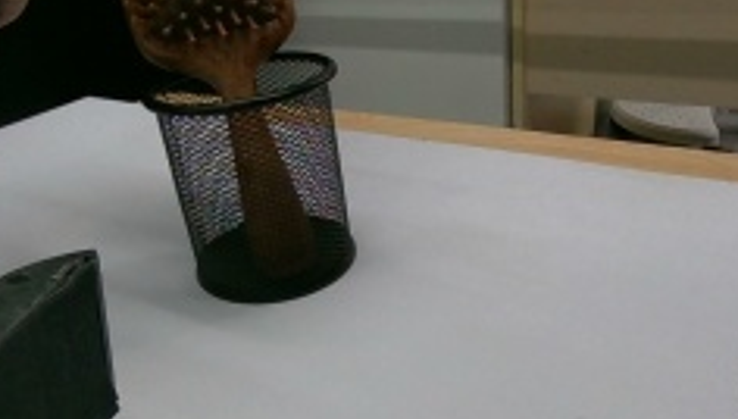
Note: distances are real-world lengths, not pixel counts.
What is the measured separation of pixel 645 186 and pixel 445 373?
0.669 feet

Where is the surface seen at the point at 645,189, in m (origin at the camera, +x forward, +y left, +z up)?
(0.397, -0.162, 0.012)

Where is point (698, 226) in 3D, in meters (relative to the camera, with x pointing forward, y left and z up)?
(0.351, -0.171, -0.009)

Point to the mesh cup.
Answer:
(257, 192)

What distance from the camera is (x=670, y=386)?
247mm

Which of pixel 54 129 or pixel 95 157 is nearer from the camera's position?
pixel 95 157

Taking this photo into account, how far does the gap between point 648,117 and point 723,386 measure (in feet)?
6.00

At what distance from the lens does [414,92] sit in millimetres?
1693

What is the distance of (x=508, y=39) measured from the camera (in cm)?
151.3

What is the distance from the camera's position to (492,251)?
35.0 centimetres

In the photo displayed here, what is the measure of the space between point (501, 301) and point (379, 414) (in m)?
0.09

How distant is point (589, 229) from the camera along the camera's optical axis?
36.0cm

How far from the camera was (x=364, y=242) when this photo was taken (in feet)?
1.22

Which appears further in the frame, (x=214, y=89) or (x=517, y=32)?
(x=517, y=32)

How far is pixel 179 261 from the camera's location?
0.37 metres

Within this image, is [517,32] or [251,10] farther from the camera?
[517,32]

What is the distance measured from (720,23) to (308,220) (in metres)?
1.25

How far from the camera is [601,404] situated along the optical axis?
242 millimetres
